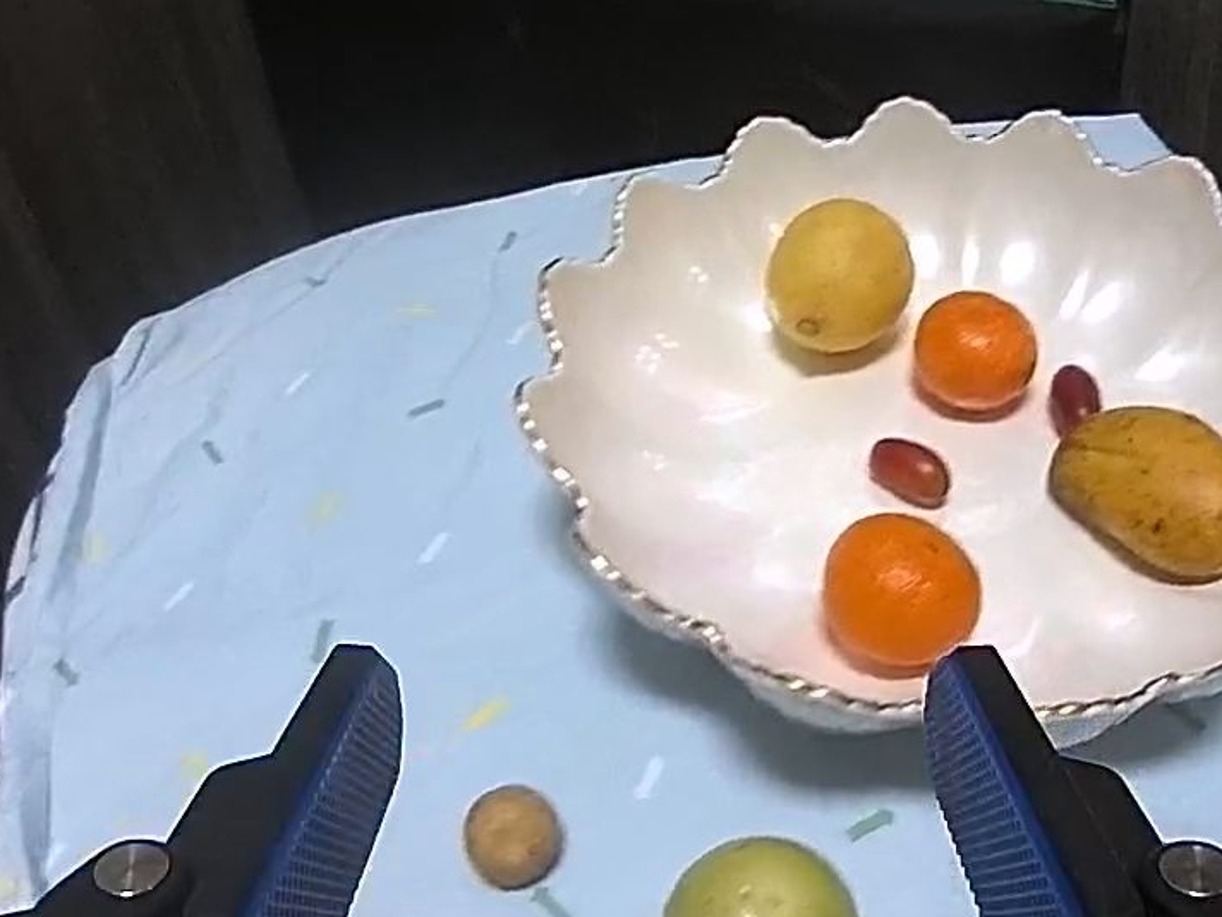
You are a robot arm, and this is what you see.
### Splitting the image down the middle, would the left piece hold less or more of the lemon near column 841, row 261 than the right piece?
less

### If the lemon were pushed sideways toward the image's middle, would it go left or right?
left

